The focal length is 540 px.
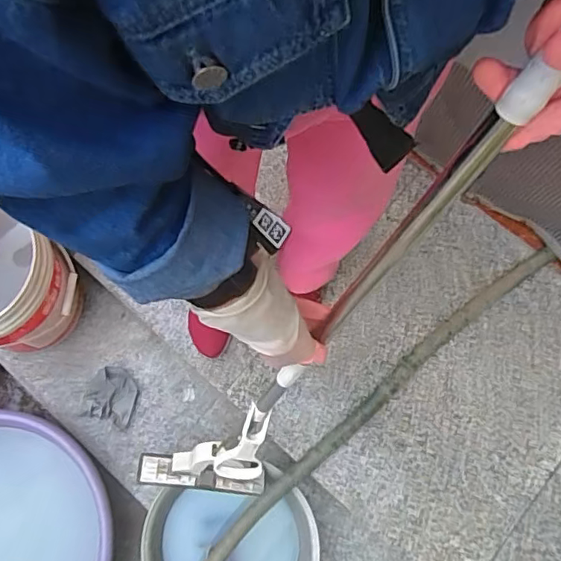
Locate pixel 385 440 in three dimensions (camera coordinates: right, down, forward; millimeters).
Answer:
(220, 350, 1195)

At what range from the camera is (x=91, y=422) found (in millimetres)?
1281

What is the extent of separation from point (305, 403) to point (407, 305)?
1.077ft

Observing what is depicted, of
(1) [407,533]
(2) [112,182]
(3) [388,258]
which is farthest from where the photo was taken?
(1) [407,533]

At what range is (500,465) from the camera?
1200 mm

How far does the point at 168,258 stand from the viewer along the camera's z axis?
373mm

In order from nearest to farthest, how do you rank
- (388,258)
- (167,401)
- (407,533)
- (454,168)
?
1. (454,168)
2. (388,258)
3. (407,533)
4. (167,401)

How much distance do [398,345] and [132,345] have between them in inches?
25.57

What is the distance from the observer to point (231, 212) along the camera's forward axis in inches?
16.66

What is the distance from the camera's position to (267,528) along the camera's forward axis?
1.19 metres

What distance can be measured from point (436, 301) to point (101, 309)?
826 mm

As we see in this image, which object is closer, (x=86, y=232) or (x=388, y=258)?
(x=86, y=232)

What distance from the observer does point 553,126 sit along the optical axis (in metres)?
0.38

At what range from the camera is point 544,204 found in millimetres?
1310

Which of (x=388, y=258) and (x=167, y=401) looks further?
(x=167, y=401)

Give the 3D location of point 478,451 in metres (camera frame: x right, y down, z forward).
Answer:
(0.419, 0.370, 1.207)

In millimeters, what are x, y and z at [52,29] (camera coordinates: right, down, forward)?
(-82, -89, 187)

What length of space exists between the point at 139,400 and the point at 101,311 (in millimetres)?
251

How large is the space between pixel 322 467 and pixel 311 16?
1073mm

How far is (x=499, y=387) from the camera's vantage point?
4.090 feet

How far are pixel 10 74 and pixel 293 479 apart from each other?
1.05m

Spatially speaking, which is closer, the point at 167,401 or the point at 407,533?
the point at 407,533

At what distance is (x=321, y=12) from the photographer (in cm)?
22.9
